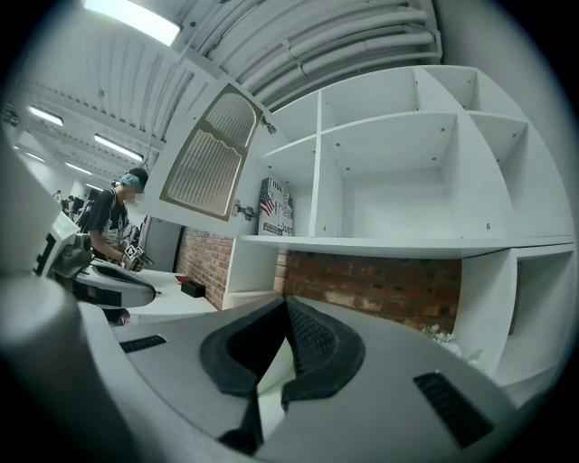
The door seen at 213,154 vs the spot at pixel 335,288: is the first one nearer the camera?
yes
